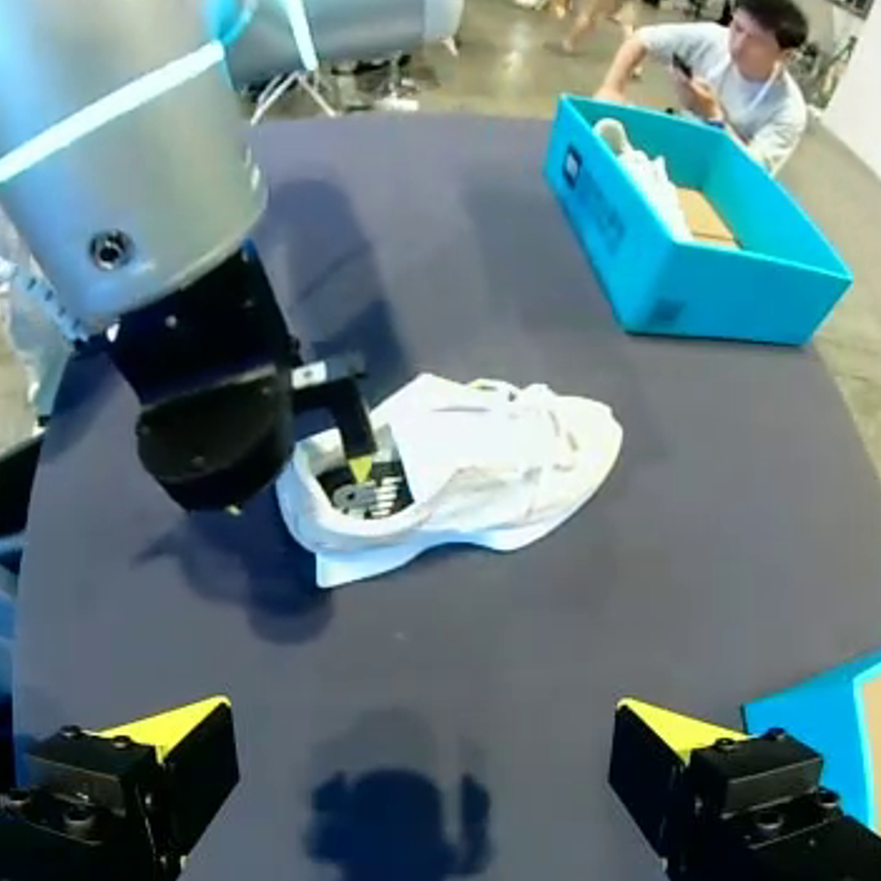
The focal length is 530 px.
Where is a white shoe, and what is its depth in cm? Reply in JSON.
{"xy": [500, 458], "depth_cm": 34.7}
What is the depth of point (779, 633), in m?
0.413
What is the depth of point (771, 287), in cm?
46.6
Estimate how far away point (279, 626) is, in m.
0.398
